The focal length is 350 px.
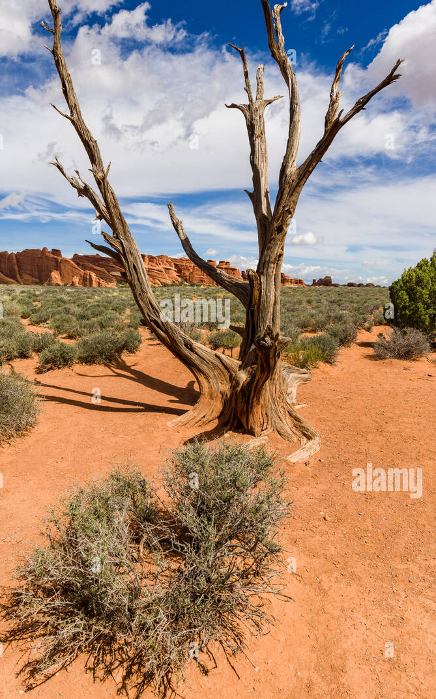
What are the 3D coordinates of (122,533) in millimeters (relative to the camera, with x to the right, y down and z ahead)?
(-690, 1323, 2490)

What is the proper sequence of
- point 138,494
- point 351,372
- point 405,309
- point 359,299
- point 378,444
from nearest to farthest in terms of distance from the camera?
point 138,494 → point 378,444 → point 351,372 → point 405,309 → point 359,299

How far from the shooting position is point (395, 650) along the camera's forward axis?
2431 mm

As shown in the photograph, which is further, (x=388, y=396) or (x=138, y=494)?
(x=388, y=396)

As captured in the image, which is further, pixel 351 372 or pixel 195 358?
pixel 351 372

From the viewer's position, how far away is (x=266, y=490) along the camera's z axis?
344cm

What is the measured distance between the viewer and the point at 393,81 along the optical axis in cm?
482

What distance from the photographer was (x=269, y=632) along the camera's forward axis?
246cm

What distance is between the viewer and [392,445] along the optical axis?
205 inches

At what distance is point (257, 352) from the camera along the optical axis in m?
5.46

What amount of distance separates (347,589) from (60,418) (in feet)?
15.8

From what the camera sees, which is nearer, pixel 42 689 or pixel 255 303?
pixel 42 689

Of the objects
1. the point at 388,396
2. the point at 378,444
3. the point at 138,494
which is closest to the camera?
the point at 138,494

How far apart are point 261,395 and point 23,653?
413 cm

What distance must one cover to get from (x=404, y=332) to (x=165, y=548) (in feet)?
35.7

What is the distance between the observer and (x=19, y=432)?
504cm

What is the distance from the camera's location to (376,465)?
4729mm

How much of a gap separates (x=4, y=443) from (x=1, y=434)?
0.43 ft

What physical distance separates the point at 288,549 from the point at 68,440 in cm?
344

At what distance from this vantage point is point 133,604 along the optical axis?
7.05 feet

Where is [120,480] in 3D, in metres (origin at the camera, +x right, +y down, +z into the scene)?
(-0.92, 1.23, 3.25)

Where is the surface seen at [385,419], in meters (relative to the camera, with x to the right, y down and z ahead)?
(2.81, 1.18, 6.13)

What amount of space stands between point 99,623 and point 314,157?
591 cm
